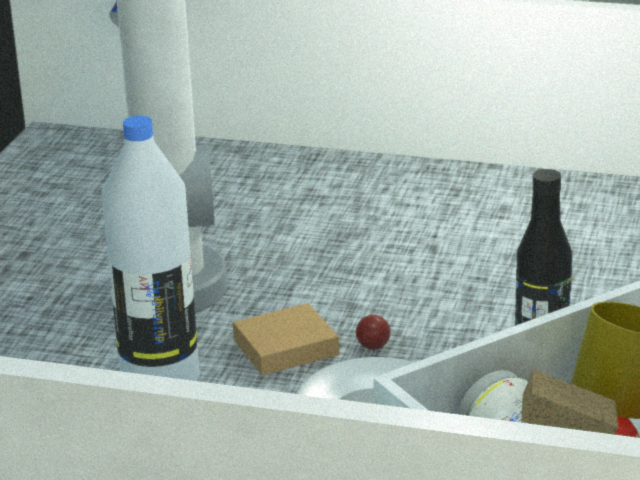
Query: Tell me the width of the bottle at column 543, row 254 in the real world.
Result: 0.2 ft
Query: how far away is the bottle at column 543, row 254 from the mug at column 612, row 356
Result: 0.6 ft
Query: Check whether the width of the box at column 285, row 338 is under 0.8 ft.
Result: Yes
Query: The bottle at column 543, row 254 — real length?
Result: 0.5 ft
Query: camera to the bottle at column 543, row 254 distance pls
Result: 6.2 ft
